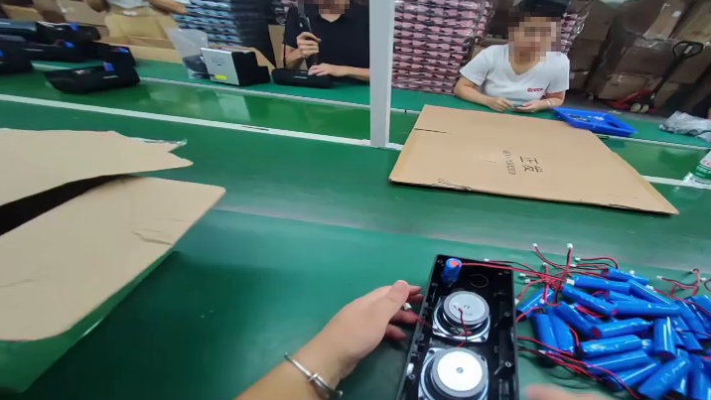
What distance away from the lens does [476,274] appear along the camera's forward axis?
1.156ft

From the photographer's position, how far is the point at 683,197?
2.078ft

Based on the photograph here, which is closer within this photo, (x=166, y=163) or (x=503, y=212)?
(x=166, y=163)

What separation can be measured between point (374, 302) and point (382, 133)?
2.007 feet

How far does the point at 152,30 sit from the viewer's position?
212.5cm

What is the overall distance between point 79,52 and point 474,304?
189.0 centimetres

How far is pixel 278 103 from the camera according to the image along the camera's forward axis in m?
1.522

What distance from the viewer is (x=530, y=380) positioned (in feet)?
0.917

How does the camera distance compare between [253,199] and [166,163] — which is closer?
[166,163]

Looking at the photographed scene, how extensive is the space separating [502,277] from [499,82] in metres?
1.304

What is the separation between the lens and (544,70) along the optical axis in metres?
1.110

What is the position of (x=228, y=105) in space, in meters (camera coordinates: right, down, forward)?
(-0.495, -0.515, 1.478)

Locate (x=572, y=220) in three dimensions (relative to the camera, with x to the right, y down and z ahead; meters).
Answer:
(0.412, 0.050, 0.517)

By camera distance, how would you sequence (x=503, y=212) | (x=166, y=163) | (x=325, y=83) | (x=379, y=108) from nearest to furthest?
(x=166, y=163), (x=503, y=212), (x=379, y=108), (x=325, y=83)

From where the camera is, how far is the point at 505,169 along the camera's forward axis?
2.256 feet

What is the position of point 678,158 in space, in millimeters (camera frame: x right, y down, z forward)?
(1895, -337, 1462)

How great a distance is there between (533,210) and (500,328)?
34.5 centimetres

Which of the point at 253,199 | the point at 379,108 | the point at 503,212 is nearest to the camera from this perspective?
the point at 503,212

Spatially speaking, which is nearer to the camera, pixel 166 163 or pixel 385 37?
pixel 166 163

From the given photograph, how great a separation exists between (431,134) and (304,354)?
81.7 centimetres

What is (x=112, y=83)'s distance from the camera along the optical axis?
1332 millimetres

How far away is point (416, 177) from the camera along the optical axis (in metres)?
0.645

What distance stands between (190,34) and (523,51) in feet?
4.024
